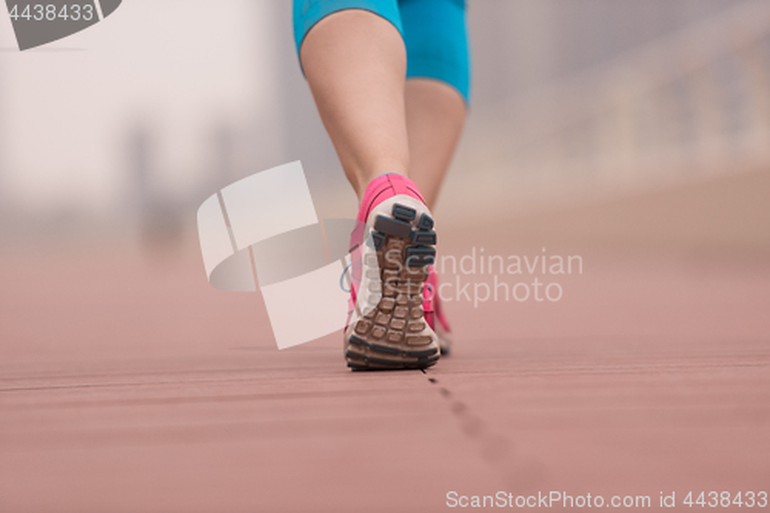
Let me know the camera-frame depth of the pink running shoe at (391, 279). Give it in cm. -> 112.2 centimeters
